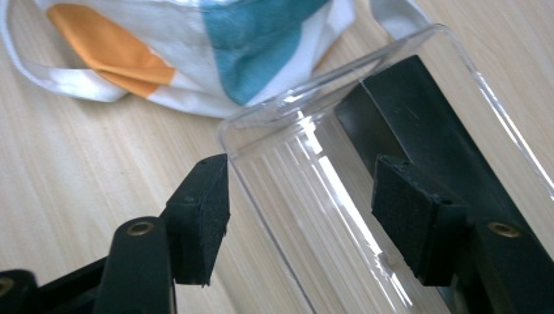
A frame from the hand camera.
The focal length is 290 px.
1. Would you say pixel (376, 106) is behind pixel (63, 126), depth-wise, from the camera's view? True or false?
false
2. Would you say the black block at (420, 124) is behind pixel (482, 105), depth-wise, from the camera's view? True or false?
false
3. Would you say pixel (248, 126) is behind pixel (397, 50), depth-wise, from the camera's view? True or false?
true
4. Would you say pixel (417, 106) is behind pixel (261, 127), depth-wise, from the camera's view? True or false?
false
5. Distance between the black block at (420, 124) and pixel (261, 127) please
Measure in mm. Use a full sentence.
As the crow flies, the black block at (420, 124) to pixel (261, 127) is 110 millimetres.
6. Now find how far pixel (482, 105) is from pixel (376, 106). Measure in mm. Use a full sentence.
The estimated distance from pixel (482, 105) to pixel (376, 106) is 158 millimetres.
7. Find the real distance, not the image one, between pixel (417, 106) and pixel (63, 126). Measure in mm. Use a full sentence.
From pixel (417, 106) to pixel (63, 126) it is 240 millimetres.
